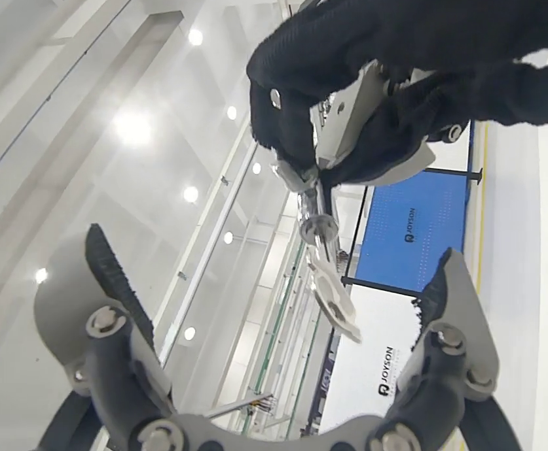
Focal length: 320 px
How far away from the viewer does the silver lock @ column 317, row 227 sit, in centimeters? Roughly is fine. Estimated at 14 centimeters.
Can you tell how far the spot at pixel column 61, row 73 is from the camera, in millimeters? The camera is 3766 millimeters from the spot at pixel column 61, row 73.
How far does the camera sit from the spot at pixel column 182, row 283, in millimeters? Maybe 4757 millimeters.
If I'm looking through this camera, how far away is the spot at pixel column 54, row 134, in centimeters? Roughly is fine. 385 centimeters, roughly.
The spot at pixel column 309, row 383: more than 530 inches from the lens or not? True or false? False.
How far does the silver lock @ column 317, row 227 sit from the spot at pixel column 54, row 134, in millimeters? About 4734 millimeters apart.
